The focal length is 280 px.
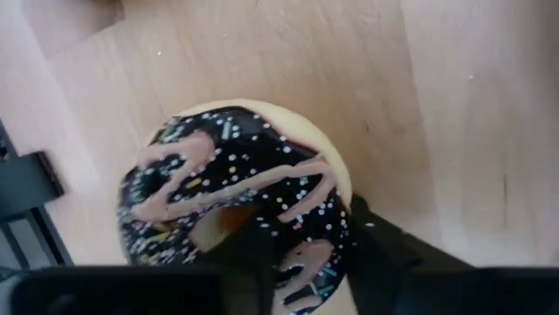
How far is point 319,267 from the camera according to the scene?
0.269 ft

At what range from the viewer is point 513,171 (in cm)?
8.8

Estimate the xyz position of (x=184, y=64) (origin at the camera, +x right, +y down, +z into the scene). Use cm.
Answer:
(-3.4, -3.3, 9.8)

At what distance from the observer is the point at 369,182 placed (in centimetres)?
10.0

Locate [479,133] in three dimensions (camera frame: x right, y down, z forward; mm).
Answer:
(61, -8, 87)

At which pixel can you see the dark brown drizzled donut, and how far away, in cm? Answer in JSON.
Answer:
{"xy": [236, 197], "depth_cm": 7.8}

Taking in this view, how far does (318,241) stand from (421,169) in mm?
43

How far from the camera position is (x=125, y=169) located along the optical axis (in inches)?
4.70

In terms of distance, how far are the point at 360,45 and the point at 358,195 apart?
51 mm

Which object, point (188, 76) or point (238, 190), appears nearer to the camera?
point (238, 190)

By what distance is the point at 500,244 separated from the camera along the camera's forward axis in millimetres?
96

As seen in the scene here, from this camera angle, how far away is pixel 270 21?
3.48 inches

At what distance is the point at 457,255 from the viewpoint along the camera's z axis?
0.333 ft

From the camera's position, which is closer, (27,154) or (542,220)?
(542,220)

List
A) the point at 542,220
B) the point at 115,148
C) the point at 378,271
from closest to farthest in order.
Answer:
the point at 378,271 < the point at 542,220 < the point at 115,148

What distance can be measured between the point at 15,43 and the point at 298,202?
0.128m

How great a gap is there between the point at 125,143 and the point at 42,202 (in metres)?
0.064

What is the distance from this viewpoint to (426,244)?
0.223 ft
